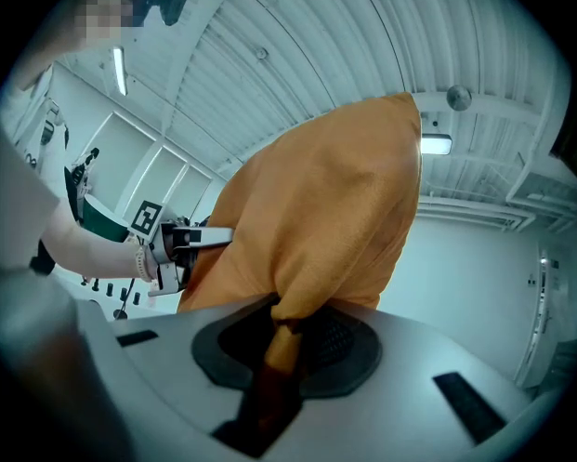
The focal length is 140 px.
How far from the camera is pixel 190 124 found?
2.039 metres

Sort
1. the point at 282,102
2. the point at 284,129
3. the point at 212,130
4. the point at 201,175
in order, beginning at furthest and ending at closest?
the point at 201,175, the point at 212,130, the point at 284,129, the point at 282,102

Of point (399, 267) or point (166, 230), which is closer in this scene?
point (166, 230)

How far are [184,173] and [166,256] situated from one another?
420.3 cm

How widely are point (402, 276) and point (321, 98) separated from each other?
2.450 meters

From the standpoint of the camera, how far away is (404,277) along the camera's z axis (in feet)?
5.128

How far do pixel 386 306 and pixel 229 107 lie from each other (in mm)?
3620

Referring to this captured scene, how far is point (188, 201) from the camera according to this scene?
3.330 m

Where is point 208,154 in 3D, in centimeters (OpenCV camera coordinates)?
(-203.1, -190.7, 300.4)

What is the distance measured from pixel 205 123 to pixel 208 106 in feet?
1.542

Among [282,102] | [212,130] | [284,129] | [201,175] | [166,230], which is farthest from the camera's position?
[201,175]

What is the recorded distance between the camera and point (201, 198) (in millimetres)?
3505

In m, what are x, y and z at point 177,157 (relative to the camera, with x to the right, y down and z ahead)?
(-2.905, -1.889, 2.855)

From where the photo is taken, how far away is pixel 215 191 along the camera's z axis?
373.3 cm

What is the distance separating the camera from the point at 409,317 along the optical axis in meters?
1.319

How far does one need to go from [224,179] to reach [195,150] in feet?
3.867

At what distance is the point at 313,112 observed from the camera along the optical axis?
1326mm

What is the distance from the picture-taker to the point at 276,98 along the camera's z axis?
1.274m

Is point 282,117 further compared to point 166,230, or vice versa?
point 282,117

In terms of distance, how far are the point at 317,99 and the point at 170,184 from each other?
3.766 m

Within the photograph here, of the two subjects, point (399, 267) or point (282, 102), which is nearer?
point (282, 102)

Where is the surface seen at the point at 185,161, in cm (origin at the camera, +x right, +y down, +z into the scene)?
(-273.4, -181.3, 298.6)

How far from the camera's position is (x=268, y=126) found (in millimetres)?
1757
